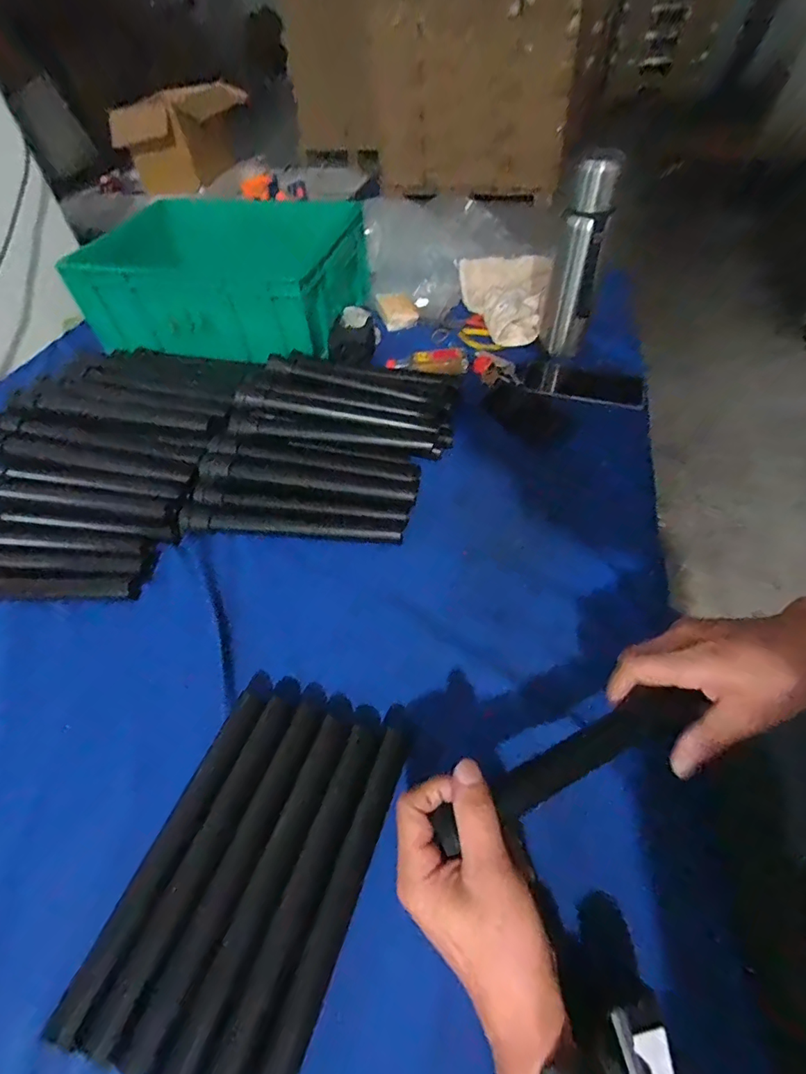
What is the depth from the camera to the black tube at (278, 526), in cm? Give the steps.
Edges: (180, 518), (402, 531)
Actual span parallel to the image plane ≈ 24.8 cm
Apparent span = sqrt((402 - 180)^2 + (531 - 518)^2) = 222 px
Focal length ≈ 480 px
Depth = focal length * actual span / apparent span = 480 * 24.8 / 222 = 53.6 cm
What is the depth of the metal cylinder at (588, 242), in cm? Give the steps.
Edges: (601, 149), (556, 359)
Actual span parallel to the image plane ≈ 29.7 cm
Apparent span = sqrt((601 - 556)^2 + (359 - 149)^2) = 215 px
Depth = focal length * actual span / apparent span = 480 * 29.7 / 215 = 66.3 cm
